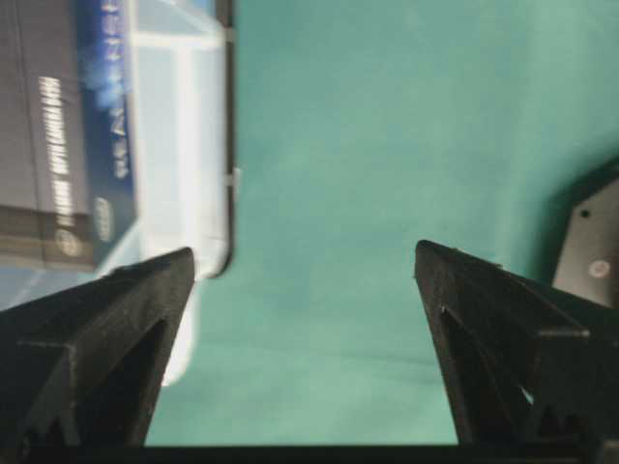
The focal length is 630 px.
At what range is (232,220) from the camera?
0.284 meters

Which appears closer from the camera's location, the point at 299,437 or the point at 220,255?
the point at 220,255

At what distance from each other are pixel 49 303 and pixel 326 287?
31.3 cm

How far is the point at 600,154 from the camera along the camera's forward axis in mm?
366

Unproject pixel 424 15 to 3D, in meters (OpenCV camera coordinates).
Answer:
(0.064, -0.122, 0.341)

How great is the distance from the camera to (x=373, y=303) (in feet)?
1.358

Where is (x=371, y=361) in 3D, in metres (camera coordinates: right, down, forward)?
(0.046, 0.083, 0.432)

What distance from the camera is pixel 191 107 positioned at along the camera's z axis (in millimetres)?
203

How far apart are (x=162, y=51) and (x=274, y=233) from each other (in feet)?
0.693

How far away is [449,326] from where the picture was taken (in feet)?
0.462

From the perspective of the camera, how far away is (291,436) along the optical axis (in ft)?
1.520

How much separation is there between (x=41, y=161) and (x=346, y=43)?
0.179 meters

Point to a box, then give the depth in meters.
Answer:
[39,135], 0.247 meters

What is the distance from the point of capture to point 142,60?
0.644ft

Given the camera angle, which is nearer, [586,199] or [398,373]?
[586,199]

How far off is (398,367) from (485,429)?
31.5 centimetres

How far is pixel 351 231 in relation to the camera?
394 millimetres

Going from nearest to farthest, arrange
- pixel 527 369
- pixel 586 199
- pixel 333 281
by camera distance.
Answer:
pixel 527 369 < pixel 586 199 < pixel 333 281
